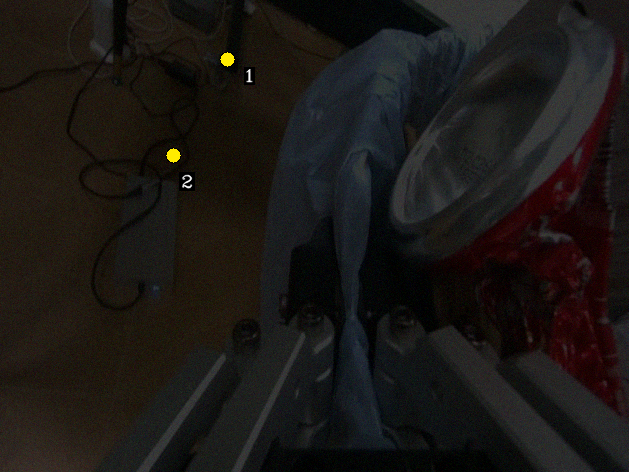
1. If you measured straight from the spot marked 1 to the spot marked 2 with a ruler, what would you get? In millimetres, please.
360mm
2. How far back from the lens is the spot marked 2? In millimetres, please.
1053mm
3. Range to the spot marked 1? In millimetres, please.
1191mm
